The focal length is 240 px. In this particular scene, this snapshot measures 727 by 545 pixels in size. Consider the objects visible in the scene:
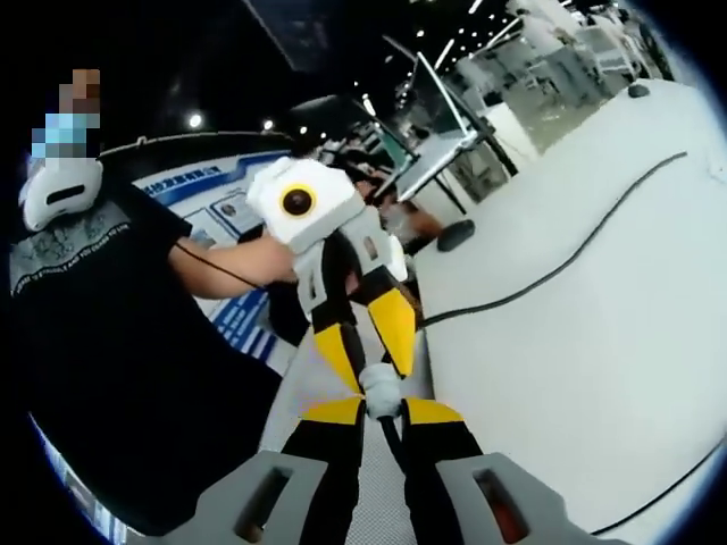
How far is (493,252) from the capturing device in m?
0.38

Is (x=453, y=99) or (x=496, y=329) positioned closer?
(x=496, y=329)

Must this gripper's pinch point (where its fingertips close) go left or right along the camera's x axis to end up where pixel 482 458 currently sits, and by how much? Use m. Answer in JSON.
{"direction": "right", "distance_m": 0.028}

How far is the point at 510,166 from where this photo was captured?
1.920ft

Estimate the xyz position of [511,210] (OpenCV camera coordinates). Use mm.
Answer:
(277, -146, 413)

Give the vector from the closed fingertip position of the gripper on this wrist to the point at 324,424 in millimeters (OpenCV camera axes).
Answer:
(-22, -10, -49)

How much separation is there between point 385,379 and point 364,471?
0.598 feet

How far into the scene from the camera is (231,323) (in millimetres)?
1376

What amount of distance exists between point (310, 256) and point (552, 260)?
12.05 inches

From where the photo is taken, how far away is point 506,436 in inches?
6.67

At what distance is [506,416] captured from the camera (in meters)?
0.19

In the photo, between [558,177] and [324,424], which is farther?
[558,177]

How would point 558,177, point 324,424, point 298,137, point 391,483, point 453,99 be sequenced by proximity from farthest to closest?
point 298,137 → point 453,99 → point 558,177 → point 391,483 → point 324,424

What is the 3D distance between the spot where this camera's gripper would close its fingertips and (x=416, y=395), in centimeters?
20.5

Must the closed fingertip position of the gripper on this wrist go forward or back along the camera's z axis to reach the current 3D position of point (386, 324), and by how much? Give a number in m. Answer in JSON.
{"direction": "forward", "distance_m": 0.024}

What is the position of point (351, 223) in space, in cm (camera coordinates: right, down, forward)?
(-1.9, -5.1, 19.9)

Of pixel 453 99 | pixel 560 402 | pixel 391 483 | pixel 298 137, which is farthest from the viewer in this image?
pixel 298 137

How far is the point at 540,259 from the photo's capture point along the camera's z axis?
0.28 meters

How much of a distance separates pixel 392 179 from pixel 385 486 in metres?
1.38

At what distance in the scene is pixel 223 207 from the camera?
1.76 metres

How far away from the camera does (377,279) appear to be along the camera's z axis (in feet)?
0.54

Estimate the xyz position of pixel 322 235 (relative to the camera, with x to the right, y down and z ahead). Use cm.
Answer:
(-4.4, -4.0, 19.7)

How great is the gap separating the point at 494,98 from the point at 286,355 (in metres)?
5.62

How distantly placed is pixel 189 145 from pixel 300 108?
1667 mm

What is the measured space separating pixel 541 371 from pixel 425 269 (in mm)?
366

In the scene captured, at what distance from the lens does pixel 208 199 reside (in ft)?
5.37

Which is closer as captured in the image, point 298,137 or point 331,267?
point 331,267
